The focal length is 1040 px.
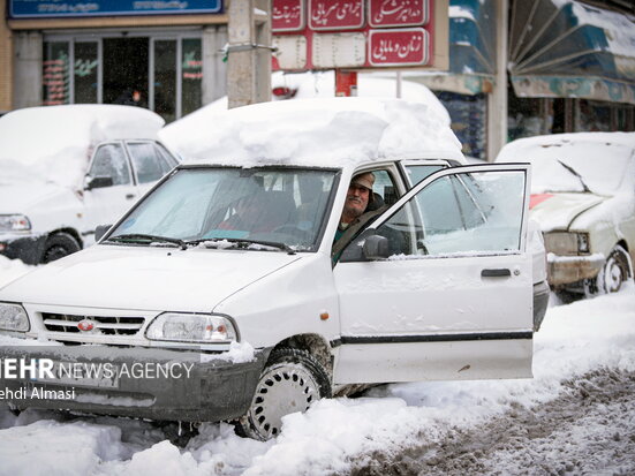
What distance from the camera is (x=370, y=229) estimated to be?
5.78 meters

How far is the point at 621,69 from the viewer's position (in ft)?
75.1

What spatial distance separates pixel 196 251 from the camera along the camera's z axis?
5.67 metres

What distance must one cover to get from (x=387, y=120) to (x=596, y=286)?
4.71m

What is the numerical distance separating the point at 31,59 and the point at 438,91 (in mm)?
8567

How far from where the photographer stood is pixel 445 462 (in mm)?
5108

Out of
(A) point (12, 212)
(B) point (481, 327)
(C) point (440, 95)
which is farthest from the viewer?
(C) point (440, 95)

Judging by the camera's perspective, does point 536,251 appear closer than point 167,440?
No

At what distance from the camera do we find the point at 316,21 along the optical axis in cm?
1610

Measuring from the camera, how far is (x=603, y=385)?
6740 millimetres

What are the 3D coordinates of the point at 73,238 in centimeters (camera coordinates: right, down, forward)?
(-257, 0, 1088)

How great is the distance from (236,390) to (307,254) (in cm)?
97

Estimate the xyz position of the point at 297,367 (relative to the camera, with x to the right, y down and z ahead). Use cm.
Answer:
(-10, 65, 525)

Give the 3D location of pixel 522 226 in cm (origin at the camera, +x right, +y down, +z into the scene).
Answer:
(120, -7, 610)

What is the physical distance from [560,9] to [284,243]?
1730 centimetres

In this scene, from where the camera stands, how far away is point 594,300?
32.1 ft

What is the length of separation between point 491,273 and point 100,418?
2302 mm

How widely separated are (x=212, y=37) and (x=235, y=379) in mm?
17085

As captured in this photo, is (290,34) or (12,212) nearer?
(12,212)

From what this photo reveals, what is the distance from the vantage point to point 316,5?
1614cm

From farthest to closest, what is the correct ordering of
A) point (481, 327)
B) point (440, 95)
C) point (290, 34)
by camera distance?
point (440, 95) > point (290, 34) > point (481, 327)

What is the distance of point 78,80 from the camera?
21.9 metres

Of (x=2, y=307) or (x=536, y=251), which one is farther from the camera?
(x=536, y=251)
